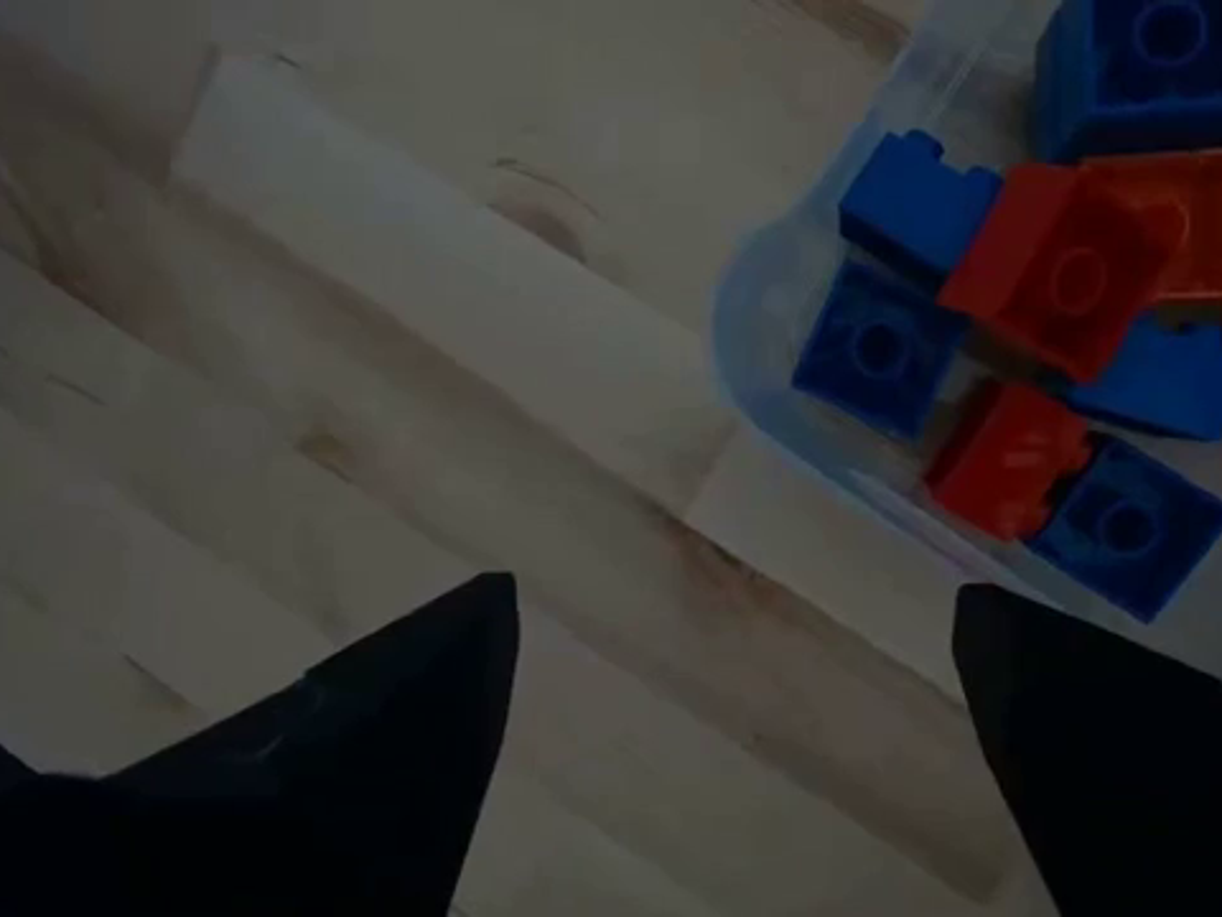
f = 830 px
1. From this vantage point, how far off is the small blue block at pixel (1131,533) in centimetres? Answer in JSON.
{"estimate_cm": 18.8}
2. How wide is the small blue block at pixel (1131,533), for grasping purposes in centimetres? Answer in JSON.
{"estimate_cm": 3.4}
